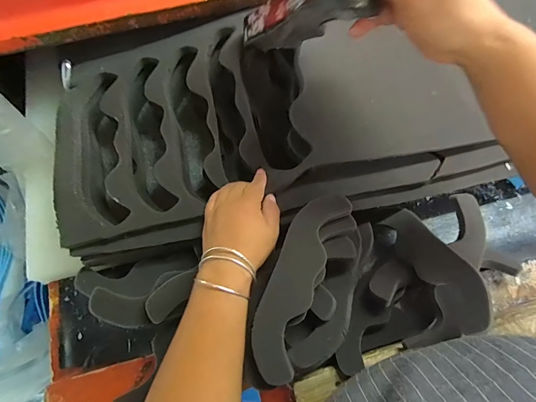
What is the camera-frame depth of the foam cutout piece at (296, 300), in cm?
37.8
